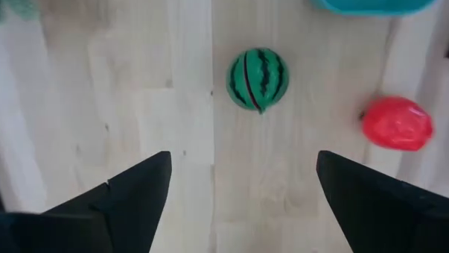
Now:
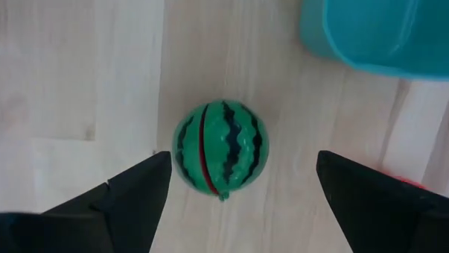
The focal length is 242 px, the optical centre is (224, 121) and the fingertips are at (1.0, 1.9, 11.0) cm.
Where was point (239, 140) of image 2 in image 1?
[269, 69]
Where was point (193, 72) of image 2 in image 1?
[234, 32]
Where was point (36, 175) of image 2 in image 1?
[138, 116]
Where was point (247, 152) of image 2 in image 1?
[275, 78]
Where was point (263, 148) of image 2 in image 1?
[284, 74]
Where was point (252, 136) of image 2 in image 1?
[276, 67]
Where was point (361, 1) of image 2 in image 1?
out of view
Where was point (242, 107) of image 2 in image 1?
[269, 50]
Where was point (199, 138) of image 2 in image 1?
[244, 70]
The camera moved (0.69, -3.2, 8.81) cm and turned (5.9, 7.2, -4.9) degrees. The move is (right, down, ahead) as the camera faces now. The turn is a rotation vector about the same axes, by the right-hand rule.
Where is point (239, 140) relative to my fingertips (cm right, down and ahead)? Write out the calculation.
Same point in image 1: (269, 69)
Lens distortion: small
Without the rotation = (269, 69) rotated by (-5.9, -7.2, 4.9) degrees = (241, 98)
Parallax in y = 98 - 140 = -42 px
Pixels from centre = 98 - 121 = -23 px
Depth = (focal length * move down - pixels from centre * move ahead) / parallax = (242 * (-3.2) - (-23) * 8.81) / (-42) = (-774.4 - (-202.63)) / (-42) = -571.77 / (-42) = 13.6 cm
Right of the camera = (x - centre x) * depth / focal length = (239 - 224) * 13.6 / 242 = 0.8 cm
Down from the camera = (y - centre y) * depth / focal length = (140 - 121) * 13.6 / 242 = 1.1 cm
From the fingertips = (right, down, depth) - fingertips = (0.8, 1.1, 13.6) - (1.0, 1.9, 11.0) = (-0.2, -0.8, 2.6) cm
Is that point where the fingertips would close? no
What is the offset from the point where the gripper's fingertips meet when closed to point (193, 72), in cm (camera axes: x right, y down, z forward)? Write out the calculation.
Same point in image 1: (234, 32)
Lens distortion: small
Without the rotation = (234, 32) rotated by (-5.9, -7.2, 4.9) degrees = (210, 59)
Parallax in x = 210 - 193 = 17 px
Pixels from centre = 210 - 224 = -14 px
Depth = (focal length * move right - pixels from centre * move ahead) / parallax = (242 * 0.69 - (-14) * 8.81) / 17 = (166.98 - (-123.34)) / 17 = 290.32 / 17 = 17.1 cm
Right of the camera = (x - centre x) * depth / focal length = (193 - 224) * 17.1 / 242 = -2.2 cm
Down from the camera = (y - centre y) * depth / focal length = (72 - 121) * 17.1 / 242 = -3.5 cm
From the fingertips = (right, down, depth) - fingertips = (-2.2, -3.5, 17.1) - (1.0, 1.9, 11.0) = (-3.2, -5.4, 6.1) cm
Is that point where the fingertips would close? no
